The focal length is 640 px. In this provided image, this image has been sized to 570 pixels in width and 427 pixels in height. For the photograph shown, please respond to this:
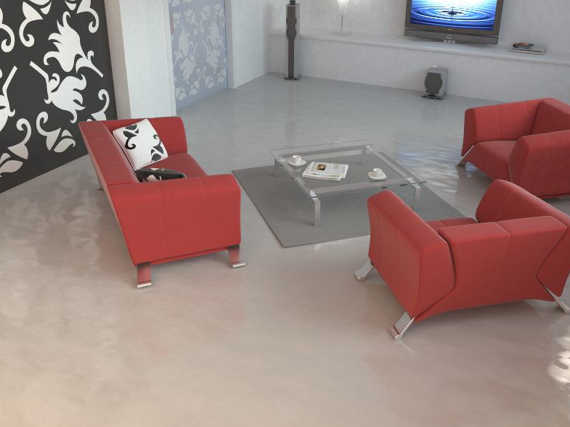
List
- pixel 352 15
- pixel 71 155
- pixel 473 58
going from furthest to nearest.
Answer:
pixel 352 15 > pixel 473 58 > pixel 71 155

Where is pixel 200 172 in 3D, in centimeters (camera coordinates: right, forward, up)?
(-73, 552, 35)

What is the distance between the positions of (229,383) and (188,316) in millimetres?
733

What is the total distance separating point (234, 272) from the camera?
482 centimetres

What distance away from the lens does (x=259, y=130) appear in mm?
7739

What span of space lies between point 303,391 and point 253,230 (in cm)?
198

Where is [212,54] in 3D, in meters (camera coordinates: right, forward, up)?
(-1.01, 8.96, 2.22)

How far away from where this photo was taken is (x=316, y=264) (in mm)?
4924

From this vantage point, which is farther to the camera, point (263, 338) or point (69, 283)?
point (69, 283)

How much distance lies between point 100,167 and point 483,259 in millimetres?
2763

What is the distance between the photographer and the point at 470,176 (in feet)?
21.3

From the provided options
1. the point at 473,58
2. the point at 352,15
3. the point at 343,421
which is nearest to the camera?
the point at 343,421

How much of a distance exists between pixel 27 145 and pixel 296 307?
342 cm

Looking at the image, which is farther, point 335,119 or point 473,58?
point 473,58

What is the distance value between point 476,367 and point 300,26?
779 cm

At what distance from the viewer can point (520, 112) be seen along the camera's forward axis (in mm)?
6354

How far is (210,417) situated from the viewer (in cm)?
348

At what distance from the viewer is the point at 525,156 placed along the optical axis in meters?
5.49

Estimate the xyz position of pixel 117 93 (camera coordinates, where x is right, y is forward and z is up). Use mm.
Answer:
(-1858, 7178, 1342)

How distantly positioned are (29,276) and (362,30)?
22.9 ft

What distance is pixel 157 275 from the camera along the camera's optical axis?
477 centimetres

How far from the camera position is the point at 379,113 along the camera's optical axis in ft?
27.5

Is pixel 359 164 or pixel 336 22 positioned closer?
pixel 359 164
